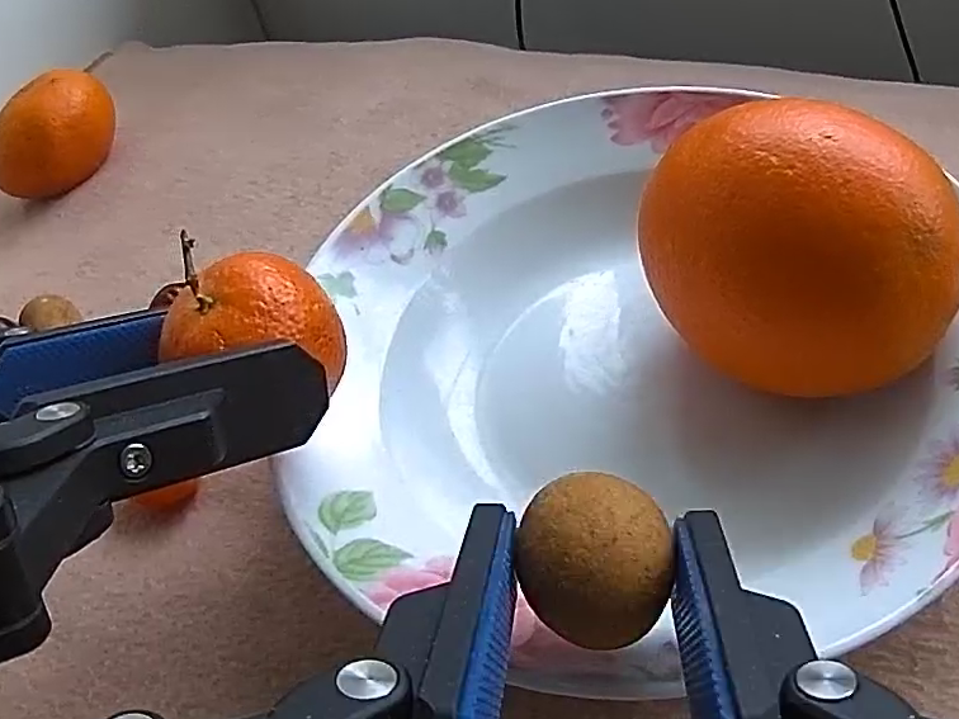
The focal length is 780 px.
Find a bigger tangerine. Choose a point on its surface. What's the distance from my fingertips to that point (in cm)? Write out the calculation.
Where the fingertips would meet: at (591, 550), depth ≈ 12.9 cm
Bigger tangerine: at (802, 240), depth ≈ 14.3 cm
Forward = object depth - fingertip depth = 14.3 - 12.9 = 1.4 cm
Right of the fingertips ≈ 4.0 cm
Down from the fingertips ≈ -5.4 cm
Total distance = √(forward² + right² + down²) = √(1.4² + 4.0² + (-5.4)²) = 6.9 cm
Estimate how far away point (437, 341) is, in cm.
20.2
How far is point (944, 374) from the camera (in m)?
0.161
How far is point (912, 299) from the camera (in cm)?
14.0
